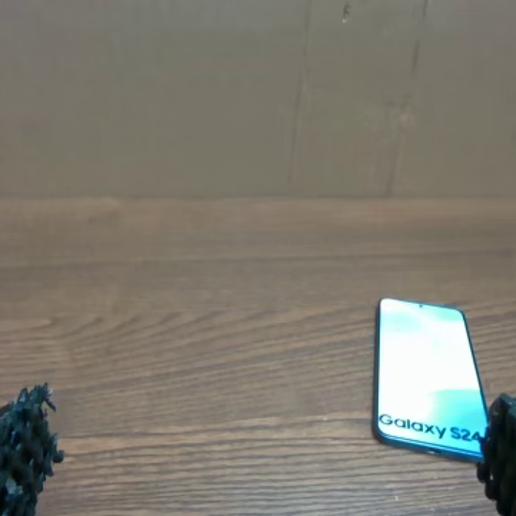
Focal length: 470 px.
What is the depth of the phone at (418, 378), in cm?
33.7
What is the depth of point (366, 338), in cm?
38.4
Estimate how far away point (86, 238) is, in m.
0.491
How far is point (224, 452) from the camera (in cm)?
28.1
